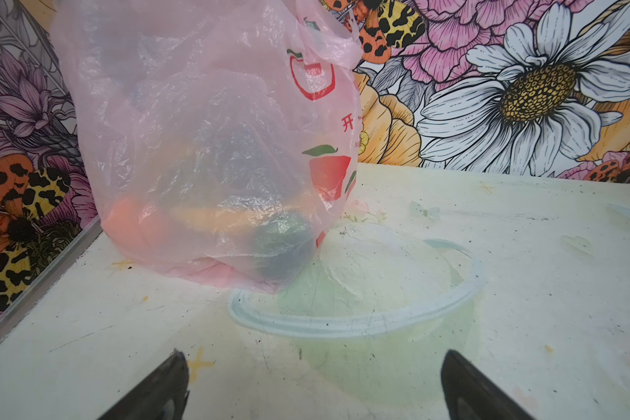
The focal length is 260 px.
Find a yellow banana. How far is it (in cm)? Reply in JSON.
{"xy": [216, 216], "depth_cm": 22.9}
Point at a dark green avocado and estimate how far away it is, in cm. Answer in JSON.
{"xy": [282, 248], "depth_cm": 23.5}
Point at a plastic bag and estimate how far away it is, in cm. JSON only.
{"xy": [197, 119], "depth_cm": 23.9}
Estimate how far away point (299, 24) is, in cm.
25.6
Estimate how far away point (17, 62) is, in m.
0.26
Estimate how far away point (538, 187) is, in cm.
44.1
